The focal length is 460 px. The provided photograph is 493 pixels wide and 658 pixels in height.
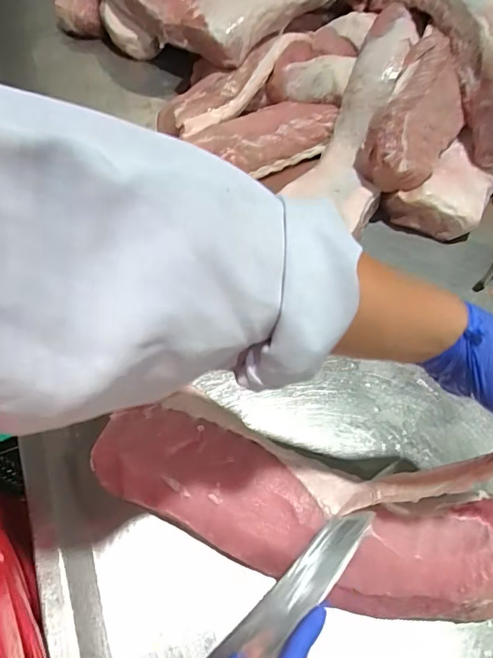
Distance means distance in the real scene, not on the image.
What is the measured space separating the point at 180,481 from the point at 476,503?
29.2 cm

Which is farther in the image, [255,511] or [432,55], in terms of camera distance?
[432,55]

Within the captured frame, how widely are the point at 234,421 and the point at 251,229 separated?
0.303 meters

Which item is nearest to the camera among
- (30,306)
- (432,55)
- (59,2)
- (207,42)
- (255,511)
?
(30,306)

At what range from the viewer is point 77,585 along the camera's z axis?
446 mm

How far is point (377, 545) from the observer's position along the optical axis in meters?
0.429

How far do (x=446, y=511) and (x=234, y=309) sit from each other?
0.334 meters

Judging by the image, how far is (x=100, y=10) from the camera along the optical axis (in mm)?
916

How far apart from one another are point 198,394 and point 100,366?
313mm

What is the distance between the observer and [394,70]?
717 millimetres

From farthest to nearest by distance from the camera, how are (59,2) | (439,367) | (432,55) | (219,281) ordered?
1. (59,2)
2. (432,55)
3. (439,367)
4. (219,281)

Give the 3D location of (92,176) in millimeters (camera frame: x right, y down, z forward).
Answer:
(-72, -71, 217)

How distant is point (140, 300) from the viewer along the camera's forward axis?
0.754 ft

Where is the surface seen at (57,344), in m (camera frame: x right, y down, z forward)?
(-0.088, 0.007, 0.218)

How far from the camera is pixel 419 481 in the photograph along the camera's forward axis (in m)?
0.396

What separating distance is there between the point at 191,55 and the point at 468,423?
2.611 ft

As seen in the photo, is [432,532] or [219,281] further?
[432,532]

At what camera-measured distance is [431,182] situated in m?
0.678

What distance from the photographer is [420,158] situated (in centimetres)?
65.7

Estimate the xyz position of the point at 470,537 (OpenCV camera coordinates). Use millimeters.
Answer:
(206, 192, 426)

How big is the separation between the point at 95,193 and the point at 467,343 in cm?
22.9

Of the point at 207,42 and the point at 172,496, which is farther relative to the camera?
the point at 207,42

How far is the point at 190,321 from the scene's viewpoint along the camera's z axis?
9.45 inches
